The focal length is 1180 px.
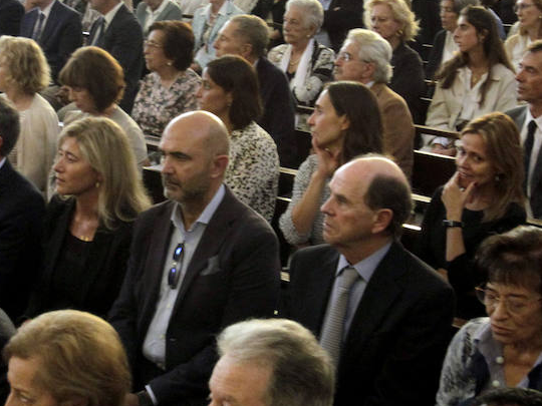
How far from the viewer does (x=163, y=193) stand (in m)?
5.39

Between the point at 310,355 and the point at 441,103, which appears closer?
the point at 310,355

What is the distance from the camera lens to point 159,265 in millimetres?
3677

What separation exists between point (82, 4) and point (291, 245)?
5.52 meters

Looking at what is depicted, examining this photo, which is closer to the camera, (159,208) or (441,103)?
(159,208)

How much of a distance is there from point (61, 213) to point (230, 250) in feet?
2.75

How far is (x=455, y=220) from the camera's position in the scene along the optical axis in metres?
4.05

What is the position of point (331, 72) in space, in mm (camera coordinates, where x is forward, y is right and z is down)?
(6735, 345, -745)

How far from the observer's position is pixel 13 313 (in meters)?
4.23

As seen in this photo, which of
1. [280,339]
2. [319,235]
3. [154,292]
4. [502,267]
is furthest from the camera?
[319,235]

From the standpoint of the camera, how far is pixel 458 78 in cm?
644

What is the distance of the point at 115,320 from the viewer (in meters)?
3.73

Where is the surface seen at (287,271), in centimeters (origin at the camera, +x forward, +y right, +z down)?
(444, 6, 26)

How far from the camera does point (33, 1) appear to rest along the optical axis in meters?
8.24

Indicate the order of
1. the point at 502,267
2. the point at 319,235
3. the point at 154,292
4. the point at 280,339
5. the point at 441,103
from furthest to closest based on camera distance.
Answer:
the point at 441,103 → the point at 319,235 → the point at 154,292 → the point at 502,267 → the point at 280,339

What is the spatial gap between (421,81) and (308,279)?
359cm

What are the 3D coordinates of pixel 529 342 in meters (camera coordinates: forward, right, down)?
(2.92, 0.63, 0.34)

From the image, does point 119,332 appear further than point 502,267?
Yes

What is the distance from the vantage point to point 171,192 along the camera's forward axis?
12.1 ft

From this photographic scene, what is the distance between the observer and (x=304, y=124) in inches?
264

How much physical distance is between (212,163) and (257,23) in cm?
249

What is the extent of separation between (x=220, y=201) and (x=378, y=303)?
697 mm

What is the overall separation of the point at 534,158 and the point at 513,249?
6.82ft
